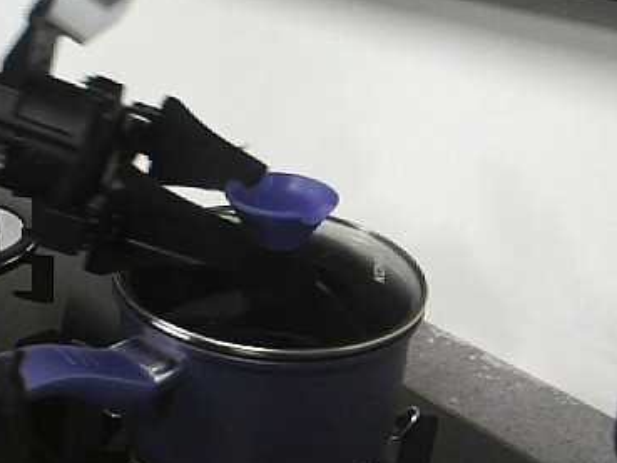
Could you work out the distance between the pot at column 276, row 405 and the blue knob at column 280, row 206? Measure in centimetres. 10.1 centimetres.
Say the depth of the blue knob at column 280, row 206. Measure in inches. 16.8 inches.
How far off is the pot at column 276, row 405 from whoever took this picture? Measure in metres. 0.393 metres.
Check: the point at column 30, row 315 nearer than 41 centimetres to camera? No.
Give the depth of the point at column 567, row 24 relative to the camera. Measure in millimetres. 577 millimetres.
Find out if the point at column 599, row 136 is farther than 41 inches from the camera No.
